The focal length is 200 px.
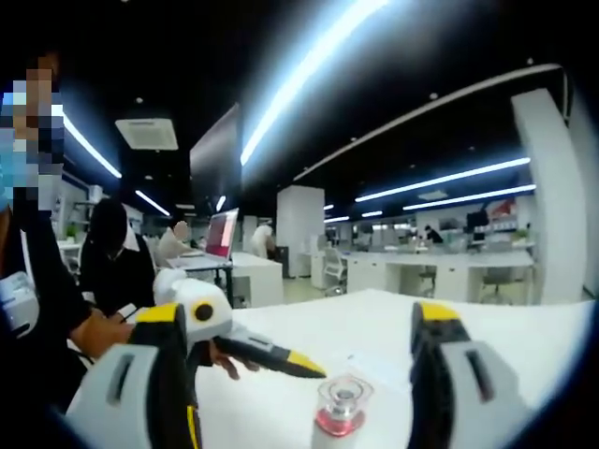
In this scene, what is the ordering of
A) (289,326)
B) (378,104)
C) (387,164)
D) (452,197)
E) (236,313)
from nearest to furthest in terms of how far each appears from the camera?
1. (289,326)
2. (236,313)
3. (378,104)
4. (387,164)
5. (452,197)

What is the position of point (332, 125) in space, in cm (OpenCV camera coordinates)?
(52.6, -148.7, 276.9)

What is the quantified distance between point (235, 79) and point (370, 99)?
1.668 metres

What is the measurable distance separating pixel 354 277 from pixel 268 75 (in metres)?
3.072

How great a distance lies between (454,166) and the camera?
3.320m

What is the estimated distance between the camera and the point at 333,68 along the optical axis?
1622 mm

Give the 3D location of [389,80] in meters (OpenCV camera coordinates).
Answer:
(1.044, -1.615, 1.646)

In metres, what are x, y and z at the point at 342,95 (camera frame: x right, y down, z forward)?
(0.547, -1.589, 2.075)

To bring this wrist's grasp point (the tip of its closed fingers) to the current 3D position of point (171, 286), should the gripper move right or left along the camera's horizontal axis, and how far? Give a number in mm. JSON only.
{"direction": "left", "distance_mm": 152}

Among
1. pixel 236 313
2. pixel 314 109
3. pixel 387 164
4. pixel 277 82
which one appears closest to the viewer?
pixel 236 313

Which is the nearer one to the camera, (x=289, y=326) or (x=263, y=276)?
(x=289, y=326)

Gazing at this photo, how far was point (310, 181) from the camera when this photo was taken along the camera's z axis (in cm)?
543.2

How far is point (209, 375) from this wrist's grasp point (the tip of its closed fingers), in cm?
36.3

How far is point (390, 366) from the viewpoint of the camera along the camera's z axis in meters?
0.315

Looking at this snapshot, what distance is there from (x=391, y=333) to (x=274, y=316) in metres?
0.428

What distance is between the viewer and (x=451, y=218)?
4495mm

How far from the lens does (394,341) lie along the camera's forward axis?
0.423 meters

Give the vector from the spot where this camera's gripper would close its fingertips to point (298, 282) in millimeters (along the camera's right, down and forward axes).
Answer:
(-29, 1438, 4480)

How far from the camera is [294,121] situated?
8.793ft

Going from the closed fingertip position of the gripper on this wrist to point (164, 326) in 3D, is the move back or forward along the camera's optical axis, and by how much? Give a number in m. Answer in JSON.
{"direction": "back", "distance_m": 0.056}

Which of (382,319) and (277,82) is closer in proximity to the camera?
(382,319)

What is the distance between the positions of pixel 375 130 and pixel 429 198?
3.808 m

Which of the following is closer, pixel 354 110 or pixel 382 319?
pixel 382 319

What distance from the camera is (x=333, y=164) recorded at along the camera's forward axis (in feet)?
13.790

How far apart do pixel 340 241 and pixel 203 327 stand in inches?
236.08

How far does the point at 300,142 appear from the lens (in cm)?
333.8

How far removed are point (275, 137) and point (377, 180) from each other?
301.5 cm
